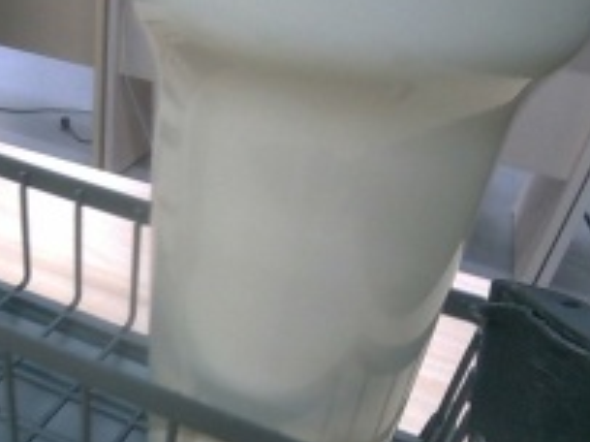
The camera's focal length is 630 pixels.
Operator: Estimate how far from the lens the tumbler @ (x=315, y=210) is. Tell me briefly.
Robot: Roughly 12.9 cm from the viewpoint.
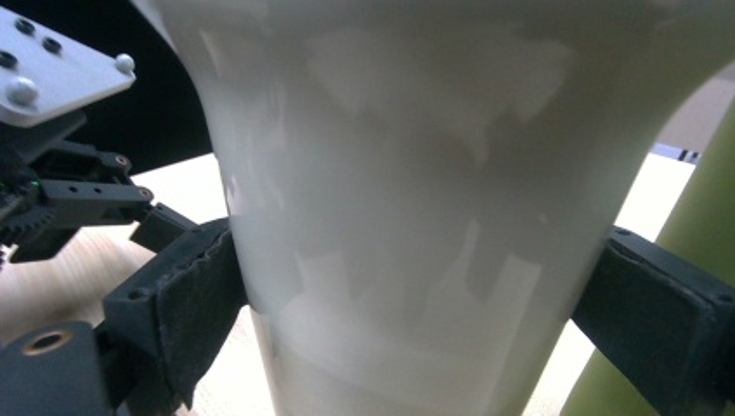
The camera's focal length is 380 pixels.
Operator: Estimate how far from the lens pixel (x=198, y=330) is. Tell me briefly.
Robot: Roughly 7.1 cm from the viewpoint.
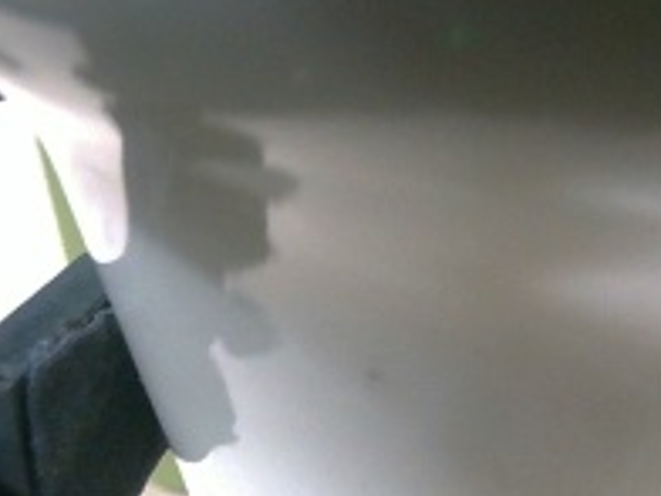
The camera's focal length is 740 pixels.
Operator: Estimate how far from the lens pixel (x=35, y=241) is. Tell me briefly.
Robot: Roughly 40.7 cm from the viewpoint.
